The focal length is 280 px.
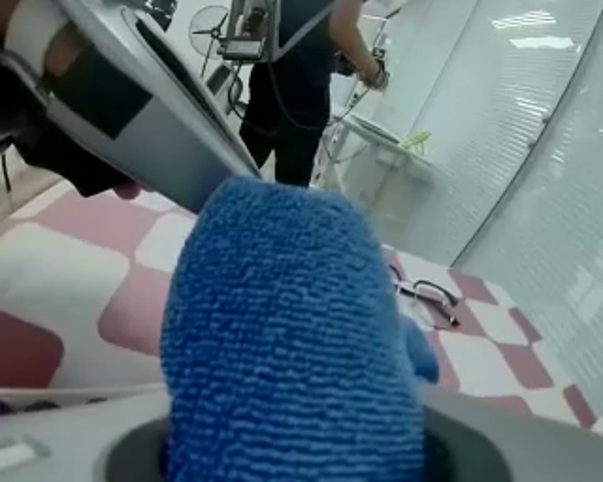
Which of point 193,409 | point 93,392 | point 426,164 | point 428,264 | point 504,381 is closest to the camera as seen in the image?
point 193,409

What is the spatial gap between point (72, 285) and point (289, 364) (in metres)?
0.156

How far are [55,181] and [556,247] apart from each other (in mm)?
1077

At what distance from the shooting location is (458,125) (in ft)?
4.284

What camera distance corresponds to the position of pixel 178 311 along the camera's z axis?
72mm

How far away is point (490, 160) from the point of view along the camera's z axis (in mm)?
1021

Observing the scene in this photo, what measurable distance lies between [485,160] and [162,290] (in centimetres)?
130.1

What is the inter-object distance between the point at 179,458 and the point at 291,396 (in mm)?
34

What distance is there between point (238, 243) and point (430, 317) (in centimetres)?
24.6

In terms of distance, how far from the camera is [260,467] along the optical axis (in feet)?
0.176

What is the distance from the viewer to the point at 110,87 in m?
0.064

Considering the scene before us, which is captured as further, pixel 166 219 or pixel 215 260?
pixel 166 219

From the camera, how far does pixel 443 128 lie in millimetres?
1429

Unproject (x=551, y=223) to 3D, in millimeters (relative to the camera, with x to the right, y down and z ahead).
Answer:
(773, -51, 705)

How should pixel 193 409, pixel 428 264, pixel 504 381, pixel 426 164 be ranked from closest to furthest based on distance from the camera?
pixel 193 409
pixel 504 381
pixel 428 264
pixel 426 164

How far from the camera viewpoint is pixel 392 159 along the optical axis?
62.81 inches

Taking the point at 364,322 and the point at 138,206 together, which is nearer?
the point at 364,322

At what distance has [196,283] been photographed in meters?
0.074

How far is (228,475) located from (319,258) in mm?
57

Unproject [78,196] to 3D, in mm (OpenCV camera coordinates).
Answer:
(-188, -36, 205)

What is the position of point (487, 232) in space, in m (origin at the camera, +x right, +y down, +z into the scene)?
(0.707, -0.029, 0.964)

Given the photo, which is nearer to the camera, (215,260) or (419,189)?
(215,260)

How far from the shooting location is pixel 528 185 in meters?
0.819
